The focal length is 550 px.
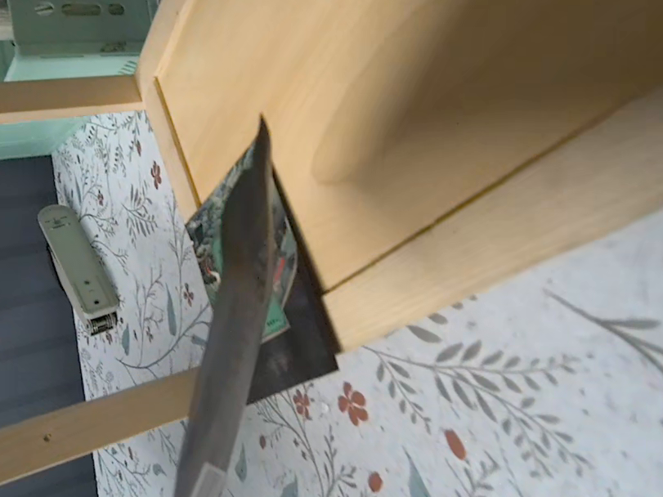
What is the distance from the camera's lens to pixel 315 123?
198 millimetres

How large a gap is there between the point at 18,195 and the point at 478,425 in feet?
1.87

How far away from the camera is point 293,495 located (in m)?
0.29

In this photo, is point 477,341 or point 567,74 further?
point 477,341

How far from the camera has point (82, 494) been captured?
644 mm

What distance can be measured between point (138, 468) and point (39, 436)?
320mm

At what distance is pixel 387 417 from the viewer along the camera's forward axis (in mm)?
229

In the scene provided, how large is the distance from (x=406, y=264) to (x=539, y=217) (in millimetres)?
40

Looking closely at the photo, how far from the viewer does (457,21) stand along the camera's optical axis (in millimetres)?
153

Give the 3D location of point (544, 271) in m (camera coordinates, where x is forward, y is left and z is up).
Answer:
(0.175, -0.055, -0.005)

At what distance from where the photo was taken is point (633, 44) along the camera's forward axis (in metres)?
0.13

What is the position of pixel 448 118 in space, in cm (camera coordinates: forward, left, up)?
(16.0, -2.9, 3.3)

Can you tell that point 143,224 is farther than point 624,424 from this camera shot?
Yes

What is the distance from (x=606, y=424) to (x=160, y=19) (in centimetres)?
23.9

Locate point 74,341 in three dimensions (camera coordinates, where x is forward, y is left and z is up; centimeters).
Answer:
(62.9, 31.5, -10.8)

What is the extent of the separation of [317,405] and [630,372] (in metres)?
0.13

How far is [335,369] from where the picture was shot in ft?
0.68

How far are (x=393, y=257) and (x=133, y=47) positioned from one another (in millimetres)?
211

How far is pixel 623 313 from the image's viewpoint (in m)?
0.16

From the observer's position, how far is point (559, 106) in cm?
14.2

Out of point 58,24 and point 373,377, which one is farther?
point 58,24

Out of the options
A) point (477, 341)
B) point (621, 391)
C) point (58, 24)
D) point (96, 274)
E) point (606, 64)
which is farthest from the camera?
point (96, 274)

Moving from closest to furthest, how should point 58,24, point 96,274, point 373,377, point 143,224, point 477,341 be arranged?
point 477,341
point 373,377
point 58,24
point 143,224
point 96,274
